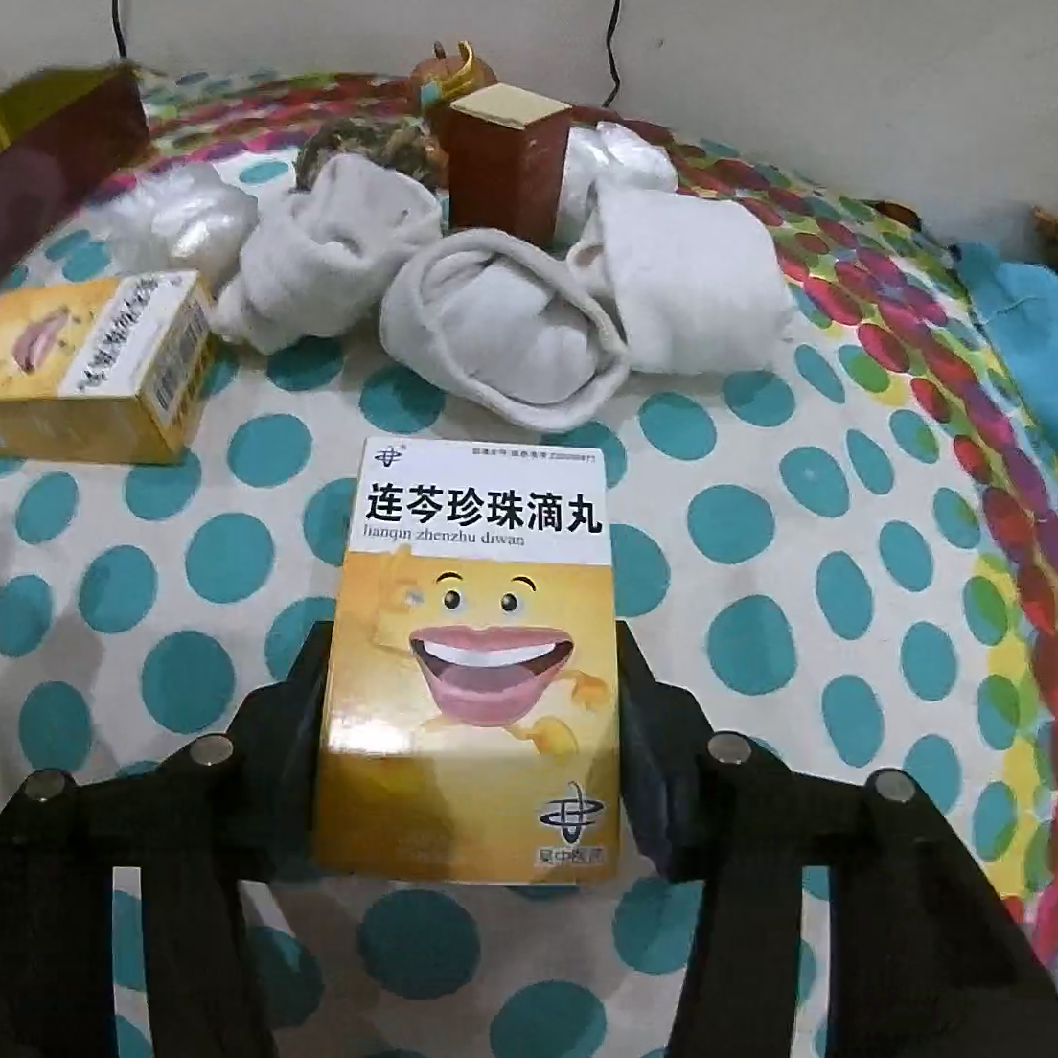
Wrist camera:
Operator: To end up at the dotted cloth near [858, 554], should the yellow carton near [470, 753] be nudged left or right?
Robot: Right.
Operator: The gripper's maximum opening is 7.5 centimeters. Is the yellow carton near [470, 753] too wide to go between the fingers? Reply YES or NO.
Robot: NO.
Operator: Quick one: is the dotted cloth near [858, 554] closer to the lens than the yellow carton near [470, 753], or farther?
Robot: Farther.
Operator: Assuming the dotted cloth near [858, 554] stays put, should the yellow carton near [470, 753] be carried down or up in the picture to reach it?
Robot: Up.
